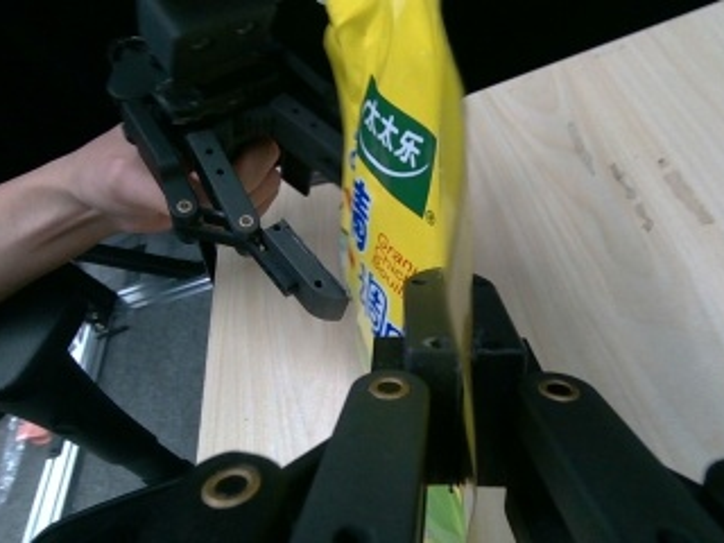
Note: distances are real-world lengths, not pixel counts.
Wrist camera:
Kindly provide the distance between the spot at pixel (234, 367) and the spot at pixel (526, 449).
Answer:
25.3 centimeters.
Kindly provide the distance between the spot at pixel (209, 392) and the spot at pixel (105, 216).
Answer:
12.5 centimeters.
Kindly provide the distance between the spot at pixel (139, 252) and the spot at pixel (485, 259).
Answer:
121.0 centimeters.
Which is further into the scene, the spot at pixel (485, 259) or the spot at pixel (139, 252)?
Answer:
The spot at pixel (139, 252).
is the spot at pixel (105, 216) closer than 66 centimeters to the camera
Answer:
Yes.
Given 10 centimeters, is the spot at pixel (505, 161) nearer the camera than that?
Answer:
No.
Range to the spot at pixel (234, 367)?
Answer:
29.8 centimeters.
